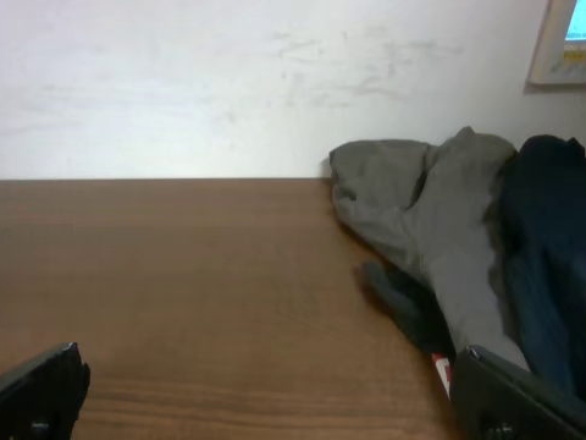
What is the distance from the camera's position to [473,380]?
89mm

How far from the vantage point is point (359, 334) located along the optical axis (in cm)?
33.9

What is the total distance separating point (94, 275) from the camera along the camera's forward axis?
1.330 ft

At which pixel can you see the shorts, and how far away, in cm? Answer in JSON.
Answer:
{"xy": [581, 269], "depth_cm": 29.5}

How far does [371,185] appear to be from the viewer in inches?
19.77

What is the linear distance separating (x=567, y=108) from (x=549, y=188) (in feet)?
0.854

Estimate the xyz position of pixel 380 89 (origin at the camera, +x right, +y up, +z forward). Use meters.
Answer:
(0.124, 0.186, 0.574)

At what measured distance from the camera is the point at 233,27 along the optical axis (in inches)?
20.81

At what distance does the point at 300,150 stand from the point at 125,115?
273mm

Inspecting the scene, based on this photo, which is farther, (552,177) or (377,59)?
(377,59)

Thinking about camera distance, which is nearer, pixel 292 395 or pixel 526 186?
pixel 292 395

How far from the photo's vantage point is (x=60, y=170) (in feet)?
2.049

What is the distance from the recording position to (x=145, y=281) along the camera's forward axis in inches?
15.67

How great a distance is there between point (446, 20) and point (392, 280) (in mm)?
372

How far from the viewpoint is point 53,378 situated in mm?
79

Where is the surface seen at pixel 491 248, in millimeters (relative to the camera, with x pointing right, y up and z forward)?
(175, -26, 363)

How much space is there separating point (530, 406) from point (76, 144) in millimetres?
674

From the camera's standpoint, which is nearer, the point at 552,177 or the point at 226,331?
the point at 226,331
